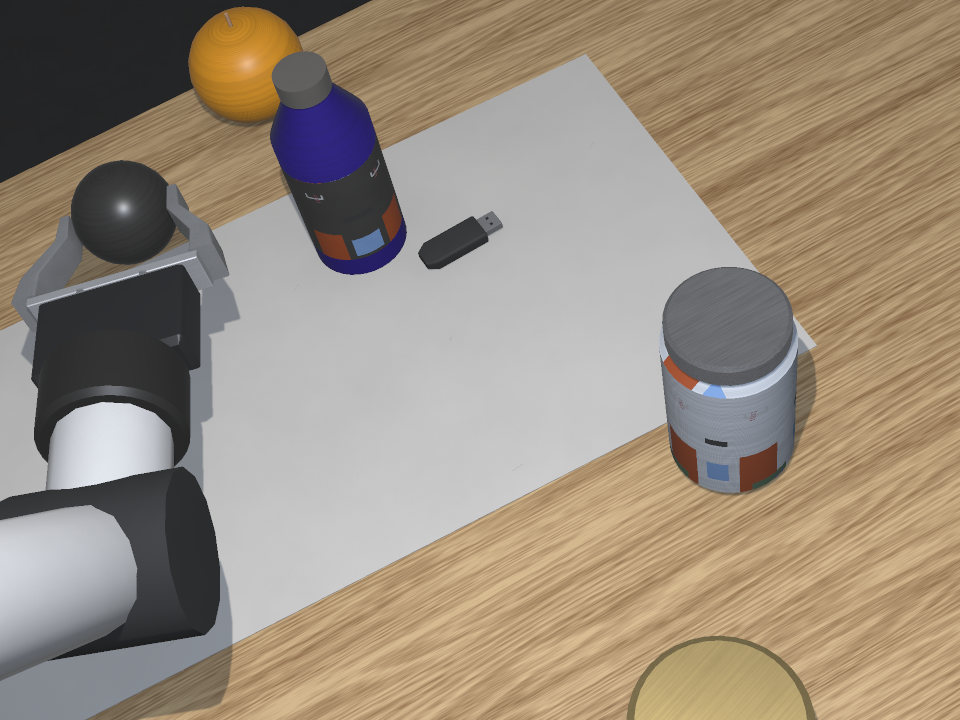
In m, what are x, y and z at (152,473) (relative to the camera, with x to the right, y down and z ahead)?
(-0.141, 0.049, 0.608)

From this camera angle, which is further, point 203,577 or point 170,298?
point 170,298

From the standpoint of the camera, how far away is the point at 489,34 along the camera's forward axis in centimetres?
95.5

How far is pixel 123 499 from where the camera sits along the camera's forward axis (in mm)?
587

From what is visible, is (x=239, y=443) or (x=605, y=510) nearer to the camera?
(x=605, y=510)

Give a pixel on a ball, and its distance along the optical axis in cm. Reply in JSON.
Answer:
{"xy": [122, 212], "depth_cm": 74.5}

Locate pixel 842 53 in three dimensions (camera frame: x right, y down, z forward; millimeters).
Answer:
(229, -194, 893)

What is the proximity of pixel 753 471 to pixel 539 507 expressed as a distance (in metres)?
0.115

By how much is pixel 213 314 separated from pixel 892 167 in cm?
41.6

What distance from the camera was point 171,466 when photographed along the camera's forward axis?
64.9 centimetres

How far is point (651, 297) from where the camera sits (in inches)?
32.03

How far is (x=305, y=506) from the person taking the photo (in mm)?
775

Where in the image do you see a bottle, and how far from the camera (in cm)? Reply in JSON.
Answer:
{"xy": [335, 168], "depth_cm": 78.0}

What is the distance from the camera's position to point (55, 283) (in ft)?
2.468

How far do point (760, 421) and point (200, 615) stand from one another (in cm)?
27.5

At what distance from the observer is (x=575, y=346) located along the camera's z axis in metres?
0.804

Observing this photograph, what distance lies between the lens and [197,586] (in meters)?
0.604

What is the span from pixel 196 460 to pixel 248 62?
0.260 metres

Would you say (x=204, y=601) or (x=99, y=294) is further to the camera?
(x=99, y=294)
